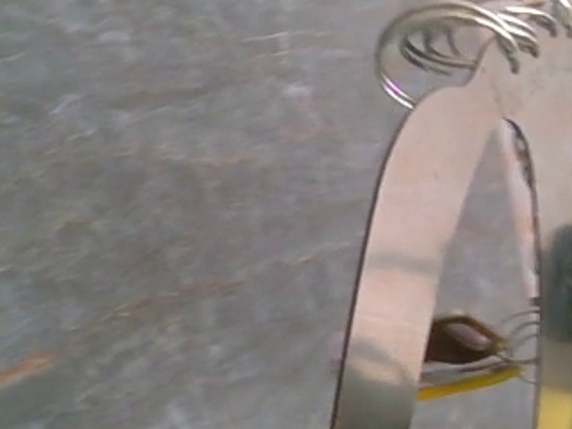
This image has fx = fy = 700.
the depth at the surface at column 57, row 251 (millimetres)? 242 millimeters
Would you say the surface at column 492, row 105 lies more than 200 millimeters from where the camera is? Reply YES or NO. NO
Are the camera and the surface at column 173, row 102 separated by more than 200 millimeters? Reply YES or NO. YES
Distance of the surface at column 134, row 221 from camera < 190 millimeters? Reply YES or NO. NO
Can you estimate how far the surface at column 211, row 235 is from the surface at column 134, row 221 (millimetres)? 45 millimeters
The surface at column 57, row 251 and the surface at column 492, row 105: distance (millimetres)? 171 millimeters
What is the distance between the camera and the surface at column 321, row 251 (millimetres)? 382 millimeters
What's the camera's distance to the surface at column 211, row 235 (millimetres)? 311 millimeters
